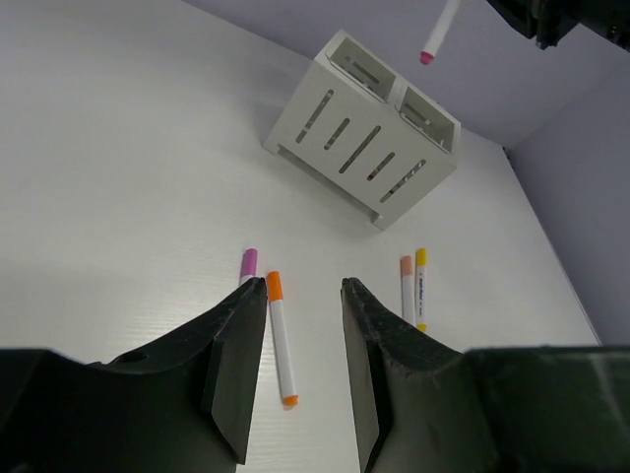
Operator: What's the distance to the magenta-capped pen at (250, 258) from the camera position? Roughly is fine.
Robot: 368 mm
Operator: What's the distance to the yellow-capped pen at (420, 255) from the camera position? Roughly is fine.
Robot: 509 mm
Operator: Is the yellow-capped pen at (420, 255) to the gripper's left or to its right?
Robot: right
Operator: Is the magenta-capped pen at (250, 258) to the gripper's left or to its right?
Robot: left
